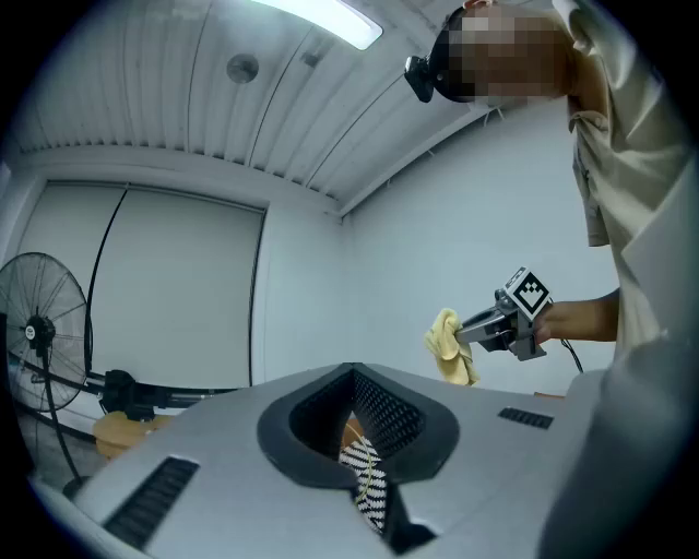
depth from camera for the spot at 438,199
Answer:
134.8 cm.
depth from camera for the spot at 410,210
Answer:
156.9 cm.
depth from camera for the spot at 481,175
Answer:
105.0 cm.
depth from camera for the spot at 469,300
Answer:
106.1 cm.
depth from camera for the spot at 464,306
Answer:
107.7 cm.
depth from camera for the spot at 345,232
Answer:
226.7 cm.
